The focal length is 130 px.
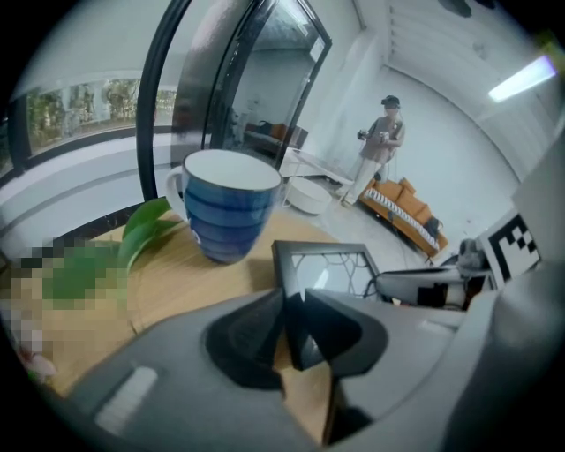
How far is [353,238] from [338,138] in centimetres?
152.1

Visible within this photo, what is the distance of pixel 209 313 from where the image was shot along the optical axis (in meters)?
0.061

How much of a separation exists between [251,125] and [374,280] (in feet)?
1.557

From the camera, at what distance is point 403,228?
1.581 m

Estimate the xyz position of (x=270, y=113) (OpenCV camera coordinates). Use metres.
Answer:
(-0.057, -0.357, 0.366)

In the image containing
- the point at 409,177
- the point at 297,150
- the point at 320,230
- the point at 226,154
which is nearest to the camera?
the point at 226,154

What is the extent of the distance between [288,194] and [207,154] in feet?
3.284

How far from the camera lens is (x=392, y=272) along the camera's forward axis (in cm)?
13.7

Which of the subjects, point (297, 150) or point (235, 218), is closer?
point (235, 218)

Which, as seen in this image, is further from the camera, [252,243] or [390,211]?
[390,211]

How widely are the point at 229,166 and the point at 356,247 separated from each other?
0.182 meters

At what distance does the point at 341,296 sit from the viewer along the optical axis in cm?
8.1

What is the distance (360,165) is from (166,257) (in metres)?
1.877

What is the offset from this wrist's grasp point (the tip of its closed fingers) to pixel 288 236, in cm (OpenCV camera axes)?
(-0.7, -3.2, 8.1)

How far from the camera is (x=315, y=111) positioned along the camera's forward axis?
1.279 meters

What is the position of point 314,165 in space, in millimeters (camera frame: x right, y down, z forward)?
(173, -363, 815)

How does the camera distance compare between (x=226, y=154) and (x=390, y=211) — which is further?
(x=390, y=211)

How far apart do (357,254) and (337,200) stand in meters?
1.731

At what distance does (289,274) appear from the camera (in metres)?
0.114

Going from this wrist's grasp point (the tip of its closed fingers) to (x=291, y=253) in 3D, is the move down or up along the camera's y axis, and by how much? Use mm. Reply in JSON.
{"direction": "up", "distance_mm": 22}

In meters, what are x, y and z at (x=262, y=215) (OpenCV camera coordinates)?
(-0.017, -0.004, 0.090)

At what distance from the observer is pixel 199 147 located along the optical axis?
1.021 ft

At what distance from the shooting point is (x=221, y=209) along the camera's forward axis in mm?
69

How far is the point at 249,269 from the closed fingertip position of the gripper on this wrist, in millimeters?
52

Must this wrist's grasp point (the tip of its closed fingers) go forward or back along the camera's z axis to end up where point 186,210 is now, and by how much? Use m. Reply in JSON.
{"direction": "back", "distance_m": 0.031}

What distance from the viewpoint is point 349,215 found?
1516 millimetres

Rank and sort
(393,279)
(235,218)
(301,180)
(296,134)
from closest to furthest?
(235,218)
(393,279)
(301,180)
(296,134)
